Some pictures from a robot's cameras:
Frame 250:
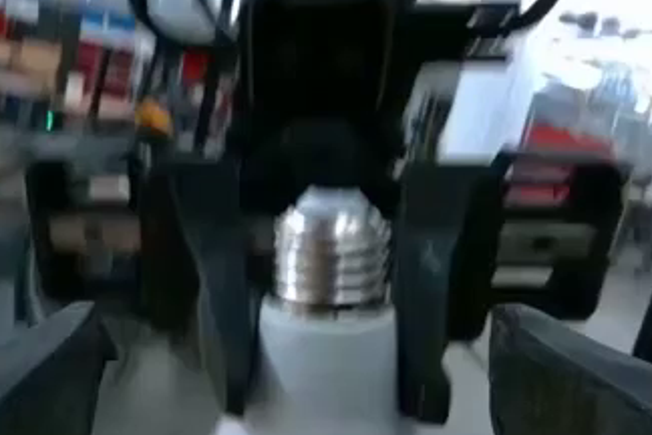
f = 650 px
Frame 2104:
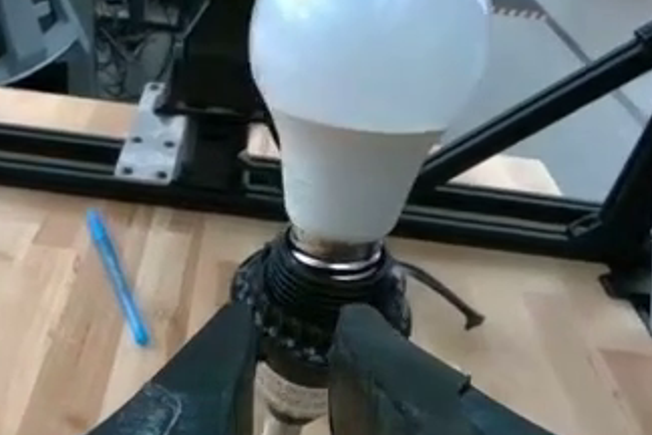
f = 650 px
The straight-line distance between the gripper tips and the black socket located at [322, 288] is 64 mm.
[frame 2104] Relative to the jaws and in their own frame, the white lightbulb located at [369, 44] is 18 mm to the right, 43 mm up and 48 mm forward.
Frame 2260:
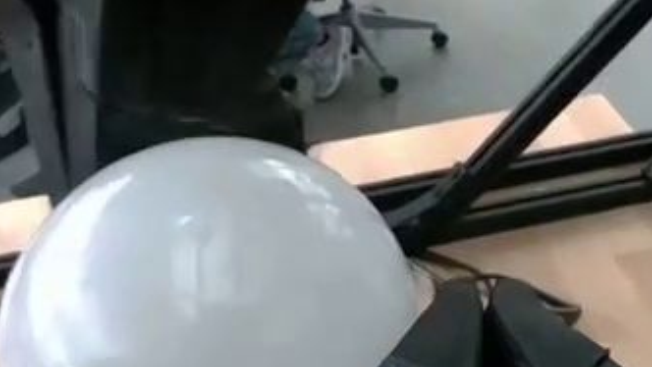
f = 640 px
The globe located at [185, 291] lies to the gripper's left.
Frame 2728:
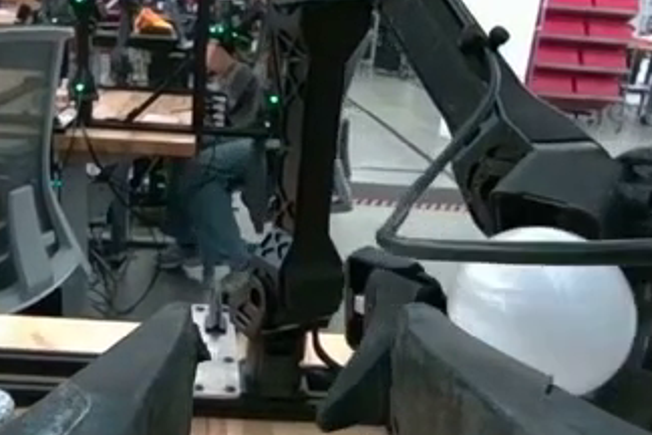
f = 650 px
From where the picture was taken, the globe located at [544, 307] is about 233 mm away.
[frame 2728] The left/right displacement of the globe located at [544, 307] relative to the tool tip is 100 mm to the right.
